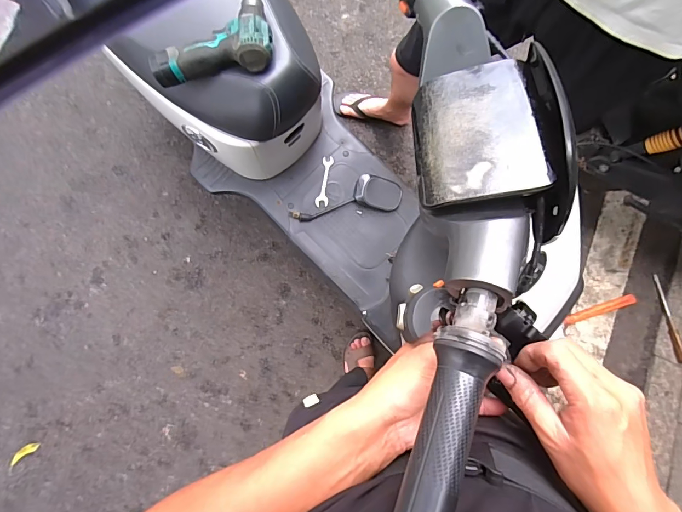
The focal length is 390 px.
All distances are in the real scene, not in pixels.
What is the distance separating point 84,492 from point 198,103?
1.19 metres

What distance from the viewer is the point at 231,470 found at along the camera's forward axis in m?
0.32

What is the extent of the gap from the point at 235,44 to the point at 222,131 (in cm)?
18.5

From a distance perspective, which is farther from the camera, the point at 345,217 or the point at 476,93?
the point at 345,217

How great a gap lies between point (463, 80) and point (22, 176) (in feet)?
5.04

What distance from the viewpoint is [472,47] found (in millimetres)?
405

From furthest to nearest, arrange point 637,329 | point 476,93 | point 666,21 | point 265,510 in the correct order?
point 637,329
point 666,21
point 476,93
point 265,510

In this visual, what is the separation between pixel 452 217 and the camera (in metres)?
0.39

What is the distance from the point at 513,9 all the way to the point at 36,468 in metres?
1.65

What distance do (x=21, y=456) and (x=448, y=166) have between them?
1.50 m

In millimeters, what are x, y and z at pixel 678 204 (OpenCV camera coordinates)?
(988, -151, 1097)

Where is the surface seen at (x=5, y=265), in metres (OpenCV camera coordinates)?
(-1.070, 0.027, 1.294)

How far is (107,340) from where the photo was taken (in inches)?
49.89

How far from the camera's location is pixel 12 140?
1.35 meters

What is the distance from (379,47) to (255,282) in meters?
0.98

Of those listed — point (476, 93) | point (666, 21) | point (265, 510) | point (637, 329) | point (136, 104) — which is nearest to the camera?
point (265, 510)

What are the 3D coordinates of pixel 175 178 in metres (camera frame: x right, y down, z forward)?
(-0.560, -0.267, 1.340)

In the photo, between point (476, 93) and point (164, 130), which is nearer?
point (476, 93)

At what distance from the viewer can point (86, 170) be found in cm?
134.8

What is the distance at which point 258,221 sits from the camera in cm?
133.8

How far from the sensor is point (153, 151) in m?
1.38

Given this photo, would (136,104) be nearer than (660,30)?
No

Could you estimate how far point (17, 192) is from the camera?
1.32 metres
